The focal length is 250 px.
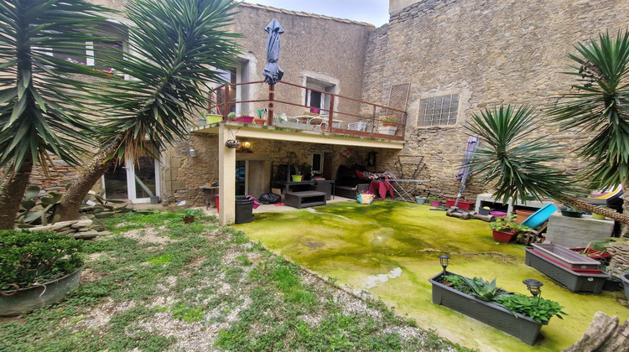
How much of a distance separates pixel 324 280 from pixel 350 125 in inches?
320

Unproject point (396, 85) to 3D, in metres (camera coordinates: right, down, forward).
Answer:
(3.45, -3.84, 10.35)

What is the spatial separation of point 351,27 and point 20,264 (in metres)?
11.8

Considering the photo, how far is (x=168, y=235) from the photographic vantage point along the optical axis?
16.4 feet

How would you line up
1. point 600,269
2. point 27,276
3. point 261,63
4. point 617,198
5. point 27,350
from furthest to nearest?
point 261,63 > point 617,198 > point 600,269 > point 27,276 > point 27,350

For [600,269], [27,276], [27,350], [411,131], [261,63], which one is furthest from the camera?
[411,131]

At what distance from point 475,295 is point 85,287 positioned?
4584 mm

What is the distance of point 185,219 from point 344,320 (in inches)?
185

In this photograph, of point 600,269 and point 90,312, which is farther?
point 600,269

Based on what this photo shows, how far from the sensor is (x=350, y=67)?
10.8 metres

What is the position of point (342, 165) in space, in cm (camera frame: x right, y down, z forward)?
(128, -48, 1114)

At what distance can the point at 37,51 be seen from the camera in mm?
2541

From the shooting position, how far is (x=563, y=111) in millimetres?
2723

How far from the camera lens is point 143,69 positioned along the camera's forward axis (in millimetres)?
3719

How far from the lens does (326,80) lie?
10.0 meters

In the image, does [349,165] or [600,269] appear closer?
[600,269]

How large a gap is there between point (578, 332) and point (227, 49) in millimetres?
5859

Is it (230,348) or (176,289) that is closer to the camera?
(230,348)

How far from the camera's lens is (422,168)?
966cm

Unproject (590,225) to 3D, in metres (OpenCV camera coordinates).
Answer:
(5.02, 0.89, 4.47)

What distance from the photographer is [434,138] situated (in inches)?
368

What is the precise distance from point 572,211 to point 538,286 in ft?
11.8

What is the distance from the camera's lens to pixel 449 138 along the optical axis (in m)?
8.99
